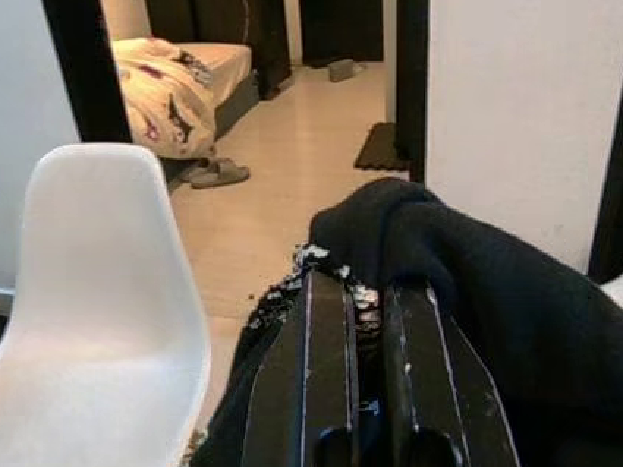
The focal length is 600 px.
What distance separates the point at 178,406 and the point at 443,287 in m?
0.911

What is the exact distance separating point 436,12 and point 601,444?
1.098 meters

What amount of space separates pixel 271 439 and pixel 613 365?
0.058 meters

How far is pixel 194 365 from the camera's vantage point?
97.9cm

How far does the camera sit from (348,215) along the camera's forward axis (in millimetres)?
108

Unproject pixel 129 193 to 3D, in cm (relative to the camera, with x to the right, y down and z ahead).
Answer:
(-29.6, -6.5, 97.0)

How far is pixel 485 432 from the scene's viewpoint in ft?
0.232

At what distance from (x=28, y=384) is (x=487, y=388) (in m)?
1.062

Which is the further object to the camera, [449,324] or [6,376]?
[6,376]

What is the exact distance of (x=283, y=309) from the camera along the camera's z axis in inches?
4.47

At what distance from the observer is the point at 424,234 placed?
10.1 cm

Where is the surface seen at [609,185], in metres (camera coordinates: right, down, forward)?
(0.562, -0.092, 1.124)

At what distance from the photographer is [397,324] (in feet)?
0.281

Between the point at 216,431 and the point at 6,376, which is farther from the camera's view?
the point at 6,376

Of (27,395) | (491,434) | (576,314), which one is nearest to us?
(491,434)

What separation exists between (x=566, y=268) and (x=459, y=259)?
0.84 inches

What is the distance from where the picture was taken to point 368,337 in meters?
0.092

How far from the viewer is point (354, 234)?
0.103 metres

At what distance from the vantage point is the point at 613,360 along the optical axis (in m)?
0.096

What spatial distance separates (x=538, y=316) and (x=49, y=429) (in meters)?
0.998

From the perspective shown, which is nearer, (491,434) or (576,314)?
(491,434)

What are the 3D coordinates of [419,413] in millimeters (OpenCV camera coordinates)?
(13, 21, 71)

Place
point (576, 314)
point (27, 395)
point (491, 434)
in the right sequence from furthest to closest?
point (27, 395) → point (576, 314) → point (491, 434)
